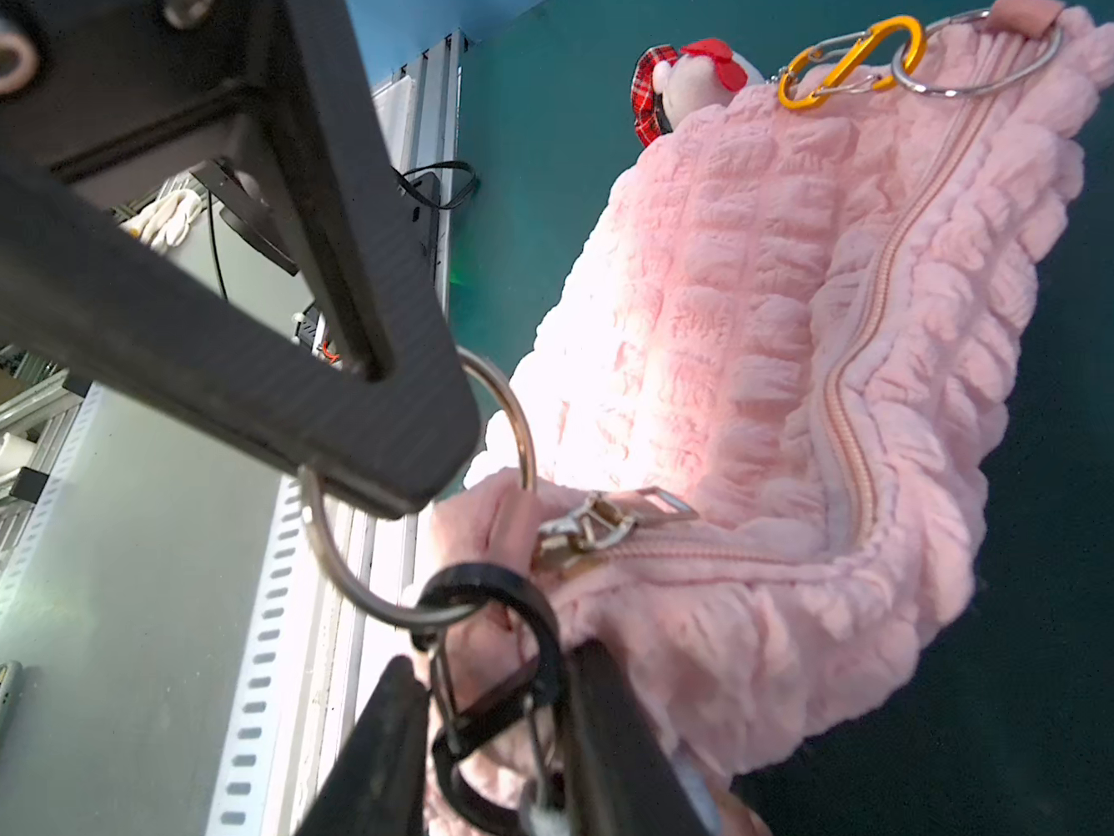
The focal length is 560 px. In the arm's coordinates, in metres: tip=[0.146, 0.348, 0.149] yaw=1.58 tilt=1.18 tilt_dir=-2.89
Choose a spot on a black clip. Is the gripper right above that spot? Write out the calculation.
Black clip: pixel (485, 573)
Where the gripper would land: (504, 702)
Gap right in the image: about 0.008 m, ignoring height (the point only appears left of the landing spot because of the viewpoint)
Gap up in the image: about 0.013 m
Image right, in the arm's axes = (cos(yaw), sin(yaw)) = (cos(1.58), sin(1.58)) = (-0.009, 1.000)
Image up, in the arm's axes = (-sin(yaw), cos(yaw)) = (-1.000, -0.009)
Move = gap right * image right + gap up * image up = 0.008 * (-0.009, 1.000) + 0.013 * (-1.000, -0.009) = (-0.013, 0.008) m
New position = tip + move = (0.146, 0.348) + (-0.013, 0.008) = (0.133, 0.356) m
Distance to move = sqrt((-0.013)^2 + 0.008^2) = 0.015 m
Lined up (within 0.02 m)? 0.015 < 0.02, so yes
